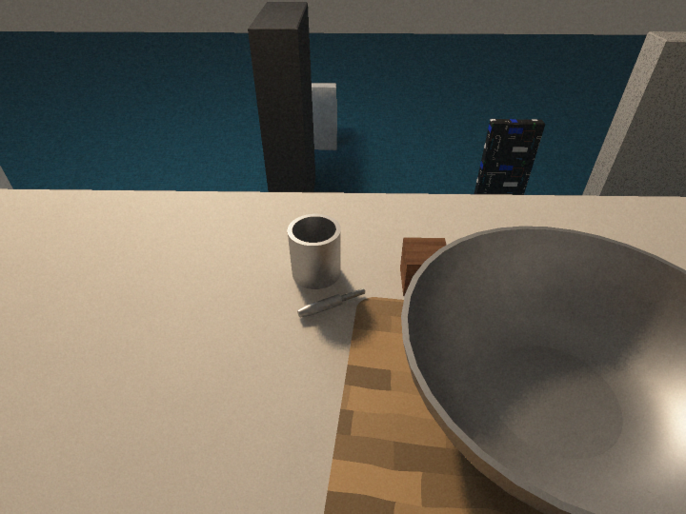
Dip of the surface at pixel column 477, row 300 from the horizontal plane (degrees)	44
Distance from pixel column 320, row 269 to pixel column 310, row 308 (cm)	2.8
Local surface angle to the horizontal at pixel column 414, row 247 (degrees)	0
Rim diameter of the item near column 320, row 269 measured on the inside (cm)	2.9
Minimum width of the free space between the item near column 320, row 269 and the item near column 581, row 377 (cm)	6.6
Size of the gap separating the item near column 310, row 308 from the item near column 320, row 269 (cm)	1.4
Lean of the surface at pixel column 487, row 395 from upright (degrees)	84
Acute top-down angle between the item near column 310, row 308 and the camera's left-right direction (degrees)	26
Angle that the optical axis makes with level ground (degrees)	40
